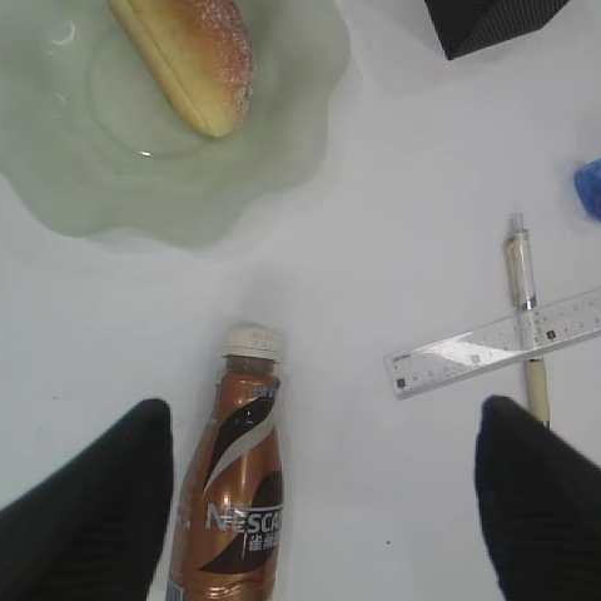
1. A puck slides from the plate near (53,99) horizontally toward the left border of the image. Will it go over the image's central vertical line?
no
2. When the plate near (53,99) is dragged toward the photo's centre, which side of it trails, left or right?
left
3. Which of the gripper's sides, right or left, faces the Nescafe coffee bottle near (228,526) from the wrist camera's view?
left
